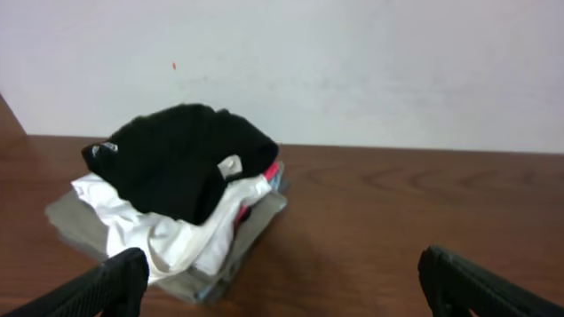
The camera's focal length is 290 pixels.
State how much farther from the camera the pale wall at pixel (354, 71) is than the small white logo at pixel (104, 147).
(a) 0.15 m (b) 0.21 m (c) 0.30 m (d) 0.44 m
(a)
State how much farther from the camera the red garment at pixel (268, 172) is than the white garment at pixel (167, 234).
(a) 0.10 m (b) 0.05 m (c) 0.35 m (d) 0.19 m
(a)
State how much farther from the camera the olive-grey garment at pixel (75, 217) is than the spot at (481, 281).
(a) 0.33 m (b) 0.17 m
(a)
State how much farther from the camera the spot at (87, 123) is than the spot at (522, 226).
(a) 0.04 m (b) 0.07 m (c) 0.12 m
(c)
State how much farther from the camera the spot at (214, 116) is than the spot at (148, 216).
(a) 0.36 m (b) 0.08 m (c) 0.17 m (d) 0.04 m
(b)
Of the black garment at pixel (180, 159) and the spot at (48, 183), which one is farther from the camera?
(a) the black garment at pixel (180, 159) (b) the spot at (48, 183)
(b)
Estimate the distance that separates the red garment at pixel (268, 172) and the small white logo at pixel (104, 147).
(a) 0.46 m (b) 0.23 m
(b)
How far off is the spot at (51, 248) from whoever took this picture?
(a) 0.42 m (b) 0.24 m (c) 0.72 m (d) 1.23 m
(a)
